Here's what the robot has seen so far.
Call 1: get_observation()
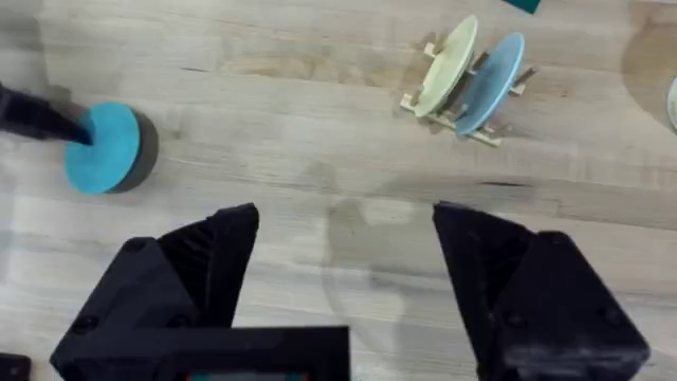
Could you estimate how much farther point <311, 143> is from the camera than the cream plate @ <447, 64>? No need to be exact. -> approximately 76 millimeters
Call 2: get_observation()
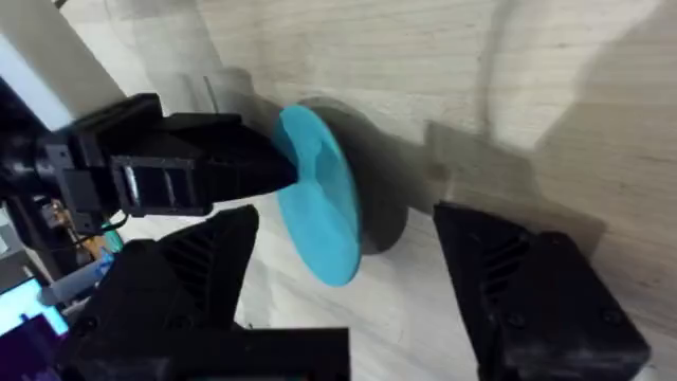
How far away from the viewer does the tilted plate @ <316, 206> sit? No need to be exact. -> approximately 253 millimeters
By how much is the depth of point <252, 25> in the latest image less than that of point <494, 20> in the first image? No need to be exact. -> 232 millimeters
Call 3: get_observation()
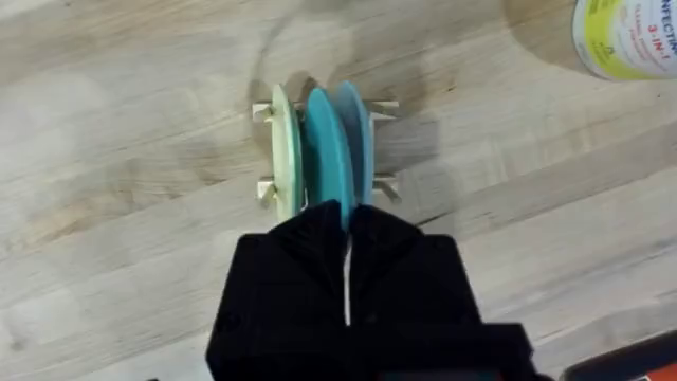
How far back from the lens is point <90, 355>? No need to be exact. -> approximately 381 millimeters
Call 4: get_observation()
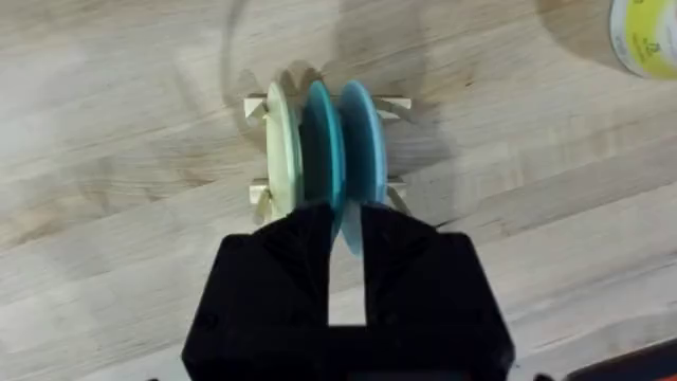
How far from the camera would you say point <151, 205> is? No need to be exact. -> approximately 317 millimeters
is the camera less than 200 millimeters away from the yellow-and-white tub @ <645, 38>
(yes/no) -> no
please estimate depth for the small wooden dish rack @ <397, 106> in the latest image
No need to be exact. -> approximately 300 millimeters
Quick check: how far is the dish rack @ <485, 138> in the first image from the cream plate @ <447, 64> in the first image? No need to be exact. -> approximately 109 millimeters
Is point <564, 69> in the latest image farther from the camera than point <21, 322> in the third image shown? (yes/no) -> no
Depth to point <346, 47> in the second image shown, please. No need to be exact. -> approximately 204 millimeters
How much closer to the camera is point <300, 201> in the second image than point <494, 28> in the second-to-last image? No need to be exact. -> 76 millimeters
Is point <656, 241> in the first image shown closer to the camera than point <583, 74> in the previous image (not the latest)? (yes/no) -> no
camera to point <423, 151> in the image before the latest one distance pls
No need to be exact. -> approximately 364 millimeters
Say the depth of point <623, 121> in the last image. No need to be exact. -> approximately 337 millimeters
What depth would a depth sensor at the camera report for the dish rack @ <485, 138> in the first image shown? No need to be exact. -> approximately 461 millimeters
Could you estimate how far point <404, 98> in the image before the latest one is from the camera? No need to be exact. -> approximately 352 millimeters
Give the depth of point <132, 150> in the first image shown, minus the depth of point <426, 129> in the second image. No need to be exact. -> 268 millimeters
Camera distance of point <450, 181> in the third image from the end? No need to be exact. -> approximately 197 millimeters
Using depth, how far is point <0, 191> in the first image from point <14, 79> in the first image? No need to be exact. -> approximately 143 millimeters
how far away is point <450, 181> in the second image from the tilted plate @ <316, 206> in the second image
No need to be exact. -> approximately 92 millimeters
